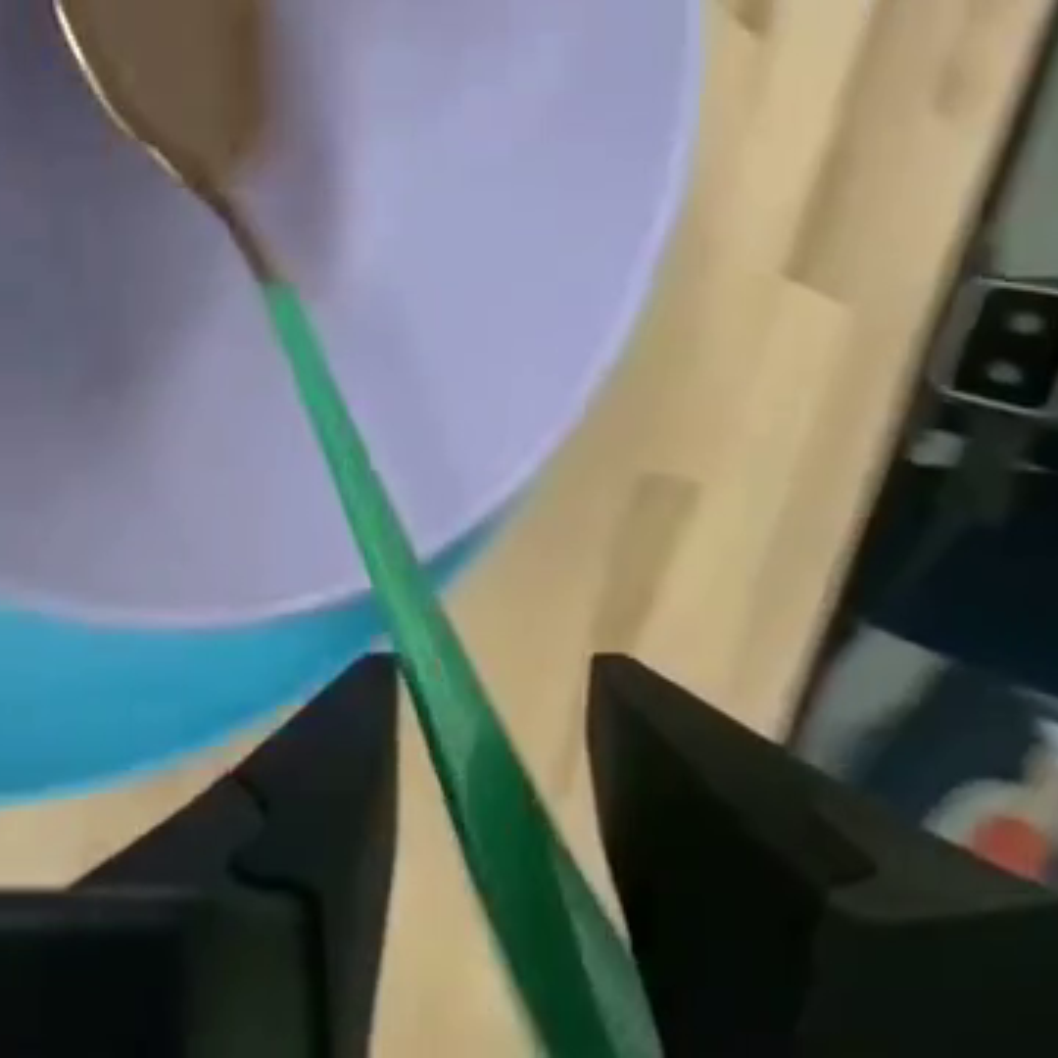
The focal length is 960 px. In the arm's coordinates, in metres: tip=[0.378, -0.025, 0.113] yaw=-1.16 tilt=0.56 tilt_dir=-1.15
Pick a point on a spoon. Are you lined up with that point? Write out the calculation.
Spoon: at (171, 54)
Going straight down, the gripper lands at: (336, 581)
Offset right in the picture ≈ -0.006 m
Offset up in the picture ≈ 0.077 m
Picture right, in the arm's axes = (cos(yaw), sin(yaw)) = (cos(-1.16), sin(-1.16)) = (0.399, -0.917)
Picture up, in the arm's axes = (-sin(yaw), cos(yaw)) = (0.917, 0.399)
Move = offset right × picture right + offset up × picture up = -0.006 × (0.399, -0.917) + 0.077 × (0.917, 0.399) = (0.068, 0.036) m
Goal = tip + move = (0.378, -0.025) + (0.068, 0.036) = (0.446, 0.011) m
Length of the move = √(0.068² + 0.036²) = 0.077 m
Lined up (within 0.02 m)? 0.077 ≥ 0.02, so no
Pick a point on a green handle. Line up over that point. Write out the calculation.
Green handle: at (556, 938)
Going straight down, the gripper lands at: (336, 581)
Offset right in the picture ≈ -0.017 m (measured in the arm's xy plane; from this camera angle, the point appears right of the landing spot)
Offset up in the picture ≈ -0.004 m
Picture right, in the arm's axes = (cos(yaw), sin(yaw)) = (cos(-1.16), sin(-1.16)) = (0.399, -0.917)
Picture up, in the arm's axes = (-sin(yaw), cos(yaw)) = (0.917, 0.399)
Move = offset right × picture right + offset up × picture up = -0.017 × (0.399, -0.917) + (-0.004) × (0.917, 0.399) = (-0.010, 0.014) m
Goal = tip + move = (0.378, -0.025) + (-0.010, 0.014) = (0.368, -0.011) m
Length of the move = √((-0.010)² + 0.014²) = 0.017 m
Lined up before the move (within 0.02 m)? 0.017 < 0.02, so yes
